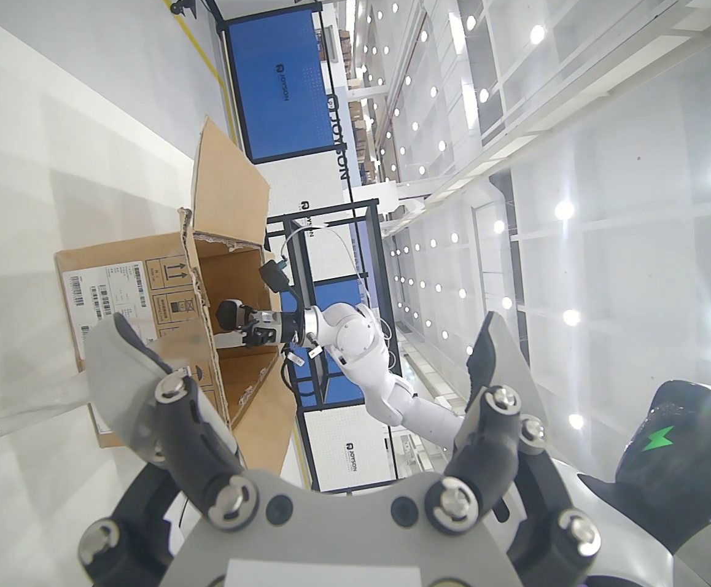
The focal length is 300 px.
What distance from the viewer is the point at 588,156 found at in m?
3.993

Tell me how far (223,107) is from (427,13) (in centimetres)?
377.0

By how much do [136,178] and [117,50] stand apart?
1.634m

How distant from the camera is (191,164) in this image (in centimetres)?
66.7

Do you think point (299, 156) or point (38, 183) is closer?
point (38, 183)

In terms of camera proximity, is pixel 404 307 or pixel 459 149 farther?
pixel 404 307

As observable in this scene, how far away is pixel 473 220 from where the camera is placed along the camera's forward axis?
5680 millimetres

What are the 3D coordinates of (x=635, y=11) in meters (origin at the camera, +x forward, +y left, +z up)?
(2.782, -2.929, 2.951)

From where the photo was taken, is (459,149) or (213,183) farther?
(459,149)

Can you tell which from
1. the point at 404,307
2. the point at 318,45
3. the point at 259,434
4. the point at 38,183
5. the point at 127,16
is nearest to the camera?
the point at 38,183

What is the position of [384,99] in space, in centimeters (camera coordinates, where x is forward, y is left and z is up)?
(586.1, -56.7, 385.3)

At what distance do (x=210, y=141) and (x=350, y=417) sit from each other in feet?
10.711

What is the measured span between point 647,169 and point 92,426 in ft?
17.085

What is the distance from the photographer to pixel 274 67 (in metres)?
3.056

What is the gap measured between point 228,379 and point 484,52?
576.6cm

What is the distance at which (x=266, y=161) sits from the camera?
10.256 feet

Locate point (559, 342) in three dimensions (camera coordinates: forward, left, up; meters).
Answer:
(4.578, -3.175, -0.768)

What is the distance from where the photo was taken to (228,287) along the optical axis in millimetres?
605

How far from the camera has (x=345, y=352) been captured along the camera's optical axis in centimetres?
53.5

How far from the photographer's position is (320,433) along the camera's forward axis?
10.554 ft

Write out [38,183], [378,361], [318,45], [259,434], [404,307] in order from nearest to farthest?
1. [38,183]
2. [259,434]
3. [378,361]
4. [318,45]
5. [404,307]

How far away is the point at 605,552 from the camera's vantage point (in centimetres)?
34.1

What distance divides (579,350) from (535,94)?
12.204 feet
